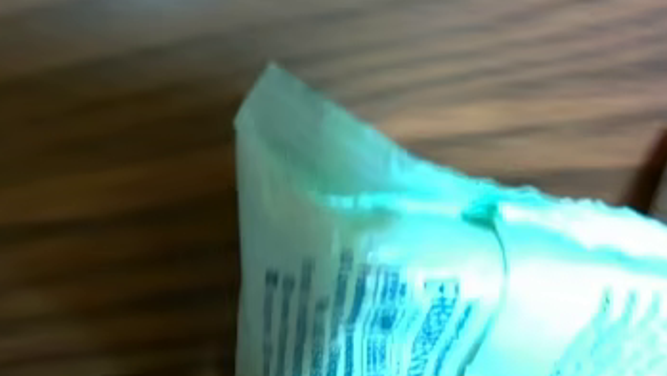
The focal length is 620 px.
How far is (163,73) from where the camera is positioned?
8.7cm

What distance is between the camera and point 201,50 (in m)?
0.09

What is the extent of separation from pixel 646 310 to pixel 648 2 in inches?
1.99

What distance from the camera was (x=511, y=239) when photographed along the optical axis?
0.09 m

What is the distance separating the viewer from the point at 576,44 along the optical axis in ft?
0.36

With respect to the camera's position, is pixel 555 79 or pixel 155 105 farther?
pixel 555 79

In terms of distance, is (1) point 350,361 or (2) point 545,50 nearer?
(1) point 350,361

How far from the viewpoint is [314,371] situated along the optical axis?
3.08 inches

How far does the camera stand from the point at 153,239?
0.295 feet

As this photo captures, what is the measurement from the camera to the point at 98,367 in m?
0.09

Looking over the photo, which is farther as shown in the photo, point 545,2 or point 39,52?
point 545,2

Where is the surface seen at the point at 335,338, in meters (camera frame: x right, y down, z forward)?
(0.000, 0.019, 0.078)

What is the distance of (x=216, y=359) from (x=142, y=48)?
49 mm

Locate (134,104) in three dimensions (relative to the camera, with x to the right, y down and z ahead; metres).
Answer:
(-0.028, -0.012, 0.086)

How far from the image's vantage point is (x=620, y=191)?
4.63 inches

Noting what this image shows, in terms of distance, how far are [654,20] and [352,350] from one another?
0.08 m

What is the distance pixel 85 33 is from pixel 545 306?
72mm

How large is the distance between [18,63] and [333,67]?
4.5 centimetres

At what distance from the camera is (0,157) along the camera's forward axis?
0.08 m

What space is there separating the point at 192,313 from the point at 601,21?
0.08 m

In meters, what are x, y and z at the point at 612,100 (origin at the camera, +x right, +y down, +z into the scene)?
(0.045, -0.014, 0.114)
